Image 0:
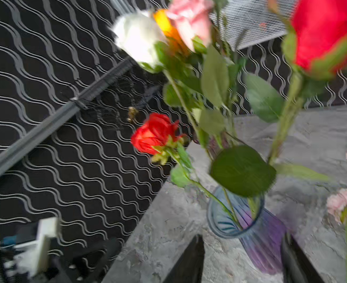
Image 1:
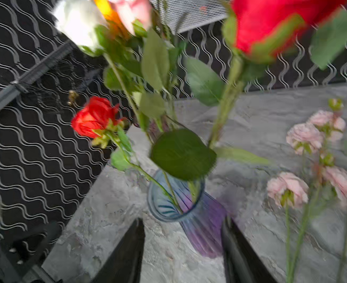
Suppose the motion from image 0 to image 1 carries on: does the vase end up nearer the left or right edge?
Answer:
left
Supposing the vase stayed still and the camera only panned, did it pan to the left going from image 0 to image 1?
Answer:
no
